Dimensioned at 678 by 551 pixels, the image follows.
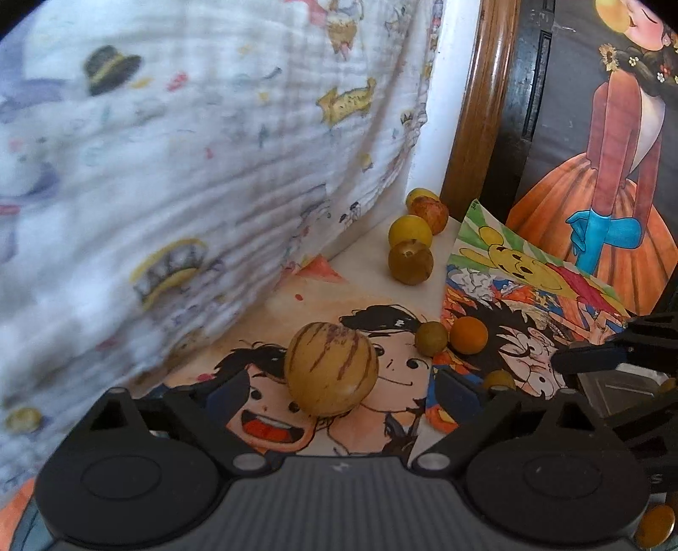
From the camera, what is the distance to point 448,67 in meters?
0.44

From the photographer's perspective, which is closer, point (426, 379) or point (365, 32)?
point (365, 32)

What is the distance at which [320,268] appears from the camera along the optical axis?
0.28 metres

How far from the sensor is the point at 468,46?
401mm

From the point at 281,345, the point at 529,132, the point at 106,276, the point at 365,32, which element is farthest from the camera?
the point at 529,132

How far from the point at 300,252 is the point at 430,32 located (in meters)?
0.34

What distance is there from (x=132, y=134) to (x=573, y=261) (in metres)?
0.92

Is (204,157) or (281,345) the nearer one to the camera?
(204,157)

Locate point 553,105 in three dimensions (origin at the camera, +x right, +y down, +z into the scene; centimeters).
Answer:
(51.3, -45.9, 52.8)

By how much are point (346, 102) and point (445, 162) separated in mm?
435

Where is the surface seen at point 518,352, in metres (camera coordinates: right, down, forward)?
(0.166, 0.054, 0.258)

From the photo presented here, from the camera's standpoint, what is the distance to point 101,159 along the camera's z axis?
0.06 meters

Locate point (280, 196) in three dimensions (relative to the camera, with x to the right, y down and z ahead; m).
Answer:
(-0.030, -0.048, 0.147)

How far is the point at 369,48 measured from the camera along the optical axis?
0.15 m

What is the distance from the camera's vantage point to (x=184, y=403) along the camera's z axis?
81 mm

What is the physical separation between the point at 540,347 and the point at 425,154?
0.41m

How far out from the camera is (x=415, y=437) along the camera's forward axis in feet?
0.52

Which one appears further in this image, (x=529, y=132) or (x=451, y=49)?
(x=529, y=132)

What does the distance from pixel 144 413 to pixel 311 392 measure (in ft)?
0.28

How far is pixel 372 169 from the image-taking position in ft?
0.93

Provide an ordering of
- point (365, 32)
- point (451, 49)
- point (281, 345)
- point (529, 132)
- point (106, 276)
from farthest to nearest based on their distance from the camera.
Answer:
1. point (529, 132)
2. point (451, 49)
3. point (281, 345)
4. point (365, 32)
5. point (106, 276)

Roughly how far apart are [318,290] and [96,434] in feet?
0.72

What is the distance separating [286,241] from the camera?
0.17 m
